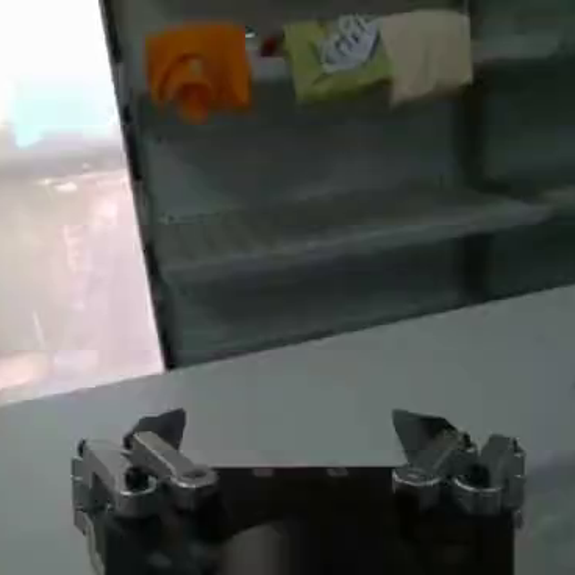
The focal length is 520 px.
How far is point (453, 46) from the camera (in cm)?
101.6
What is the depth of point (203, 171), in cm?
134.3
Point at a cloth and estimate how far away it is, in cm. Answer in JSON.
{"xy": [197, 52], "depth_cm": 89.7}
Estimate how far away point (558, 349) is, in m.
0.462
